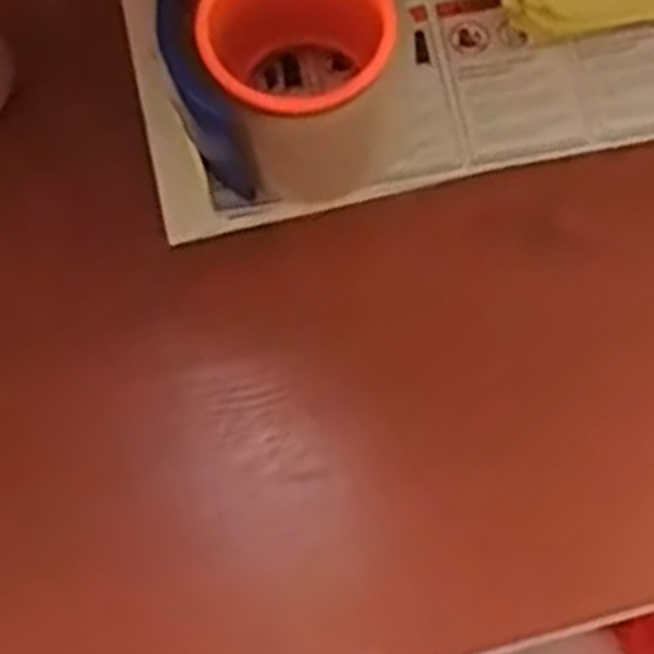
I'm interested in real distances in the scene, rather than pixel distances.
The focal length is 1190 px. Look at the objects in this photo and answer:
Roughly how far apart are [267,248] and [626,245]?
15.1 centimetres

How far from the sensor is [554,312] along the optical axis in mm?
476

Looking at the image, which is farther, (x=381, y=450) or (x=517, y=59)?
(x=517, y=59)

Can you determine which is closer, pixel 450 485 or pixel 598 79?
pixel 450 485

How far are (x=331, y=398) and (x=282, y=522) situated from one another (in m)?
0.052

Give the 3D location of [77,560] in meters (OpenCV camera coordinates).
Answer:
(-0.095, 0.090, 0.474)

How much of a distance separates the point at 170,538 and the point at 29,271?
0.427 feet

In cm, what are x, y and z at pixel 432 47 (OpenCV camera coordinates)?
(4.7, -12.5, 52.9)

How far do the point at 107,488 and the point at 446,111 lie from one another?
21.4 cm

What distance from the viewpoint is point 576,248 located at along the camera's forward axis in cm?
48.6

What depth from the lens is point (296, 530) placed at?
0.470 meters

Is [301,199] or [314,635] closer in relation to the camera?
[314,635]

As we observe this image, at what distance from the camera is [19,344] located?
51.4cm

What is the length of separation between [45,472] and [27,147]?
0.140 metres

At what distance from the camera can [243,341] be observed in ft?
1.625

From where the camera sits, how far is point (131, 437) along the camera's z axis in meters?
0.489

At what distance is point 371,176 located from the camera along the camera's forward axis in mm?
512

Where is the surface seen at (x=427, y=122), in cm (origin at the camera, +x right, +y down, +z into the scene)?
(4.4, -8.9, 51.9)

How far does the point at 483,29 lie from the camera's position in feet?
1.728

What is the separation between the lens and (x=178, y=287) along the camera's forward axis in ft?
1.684
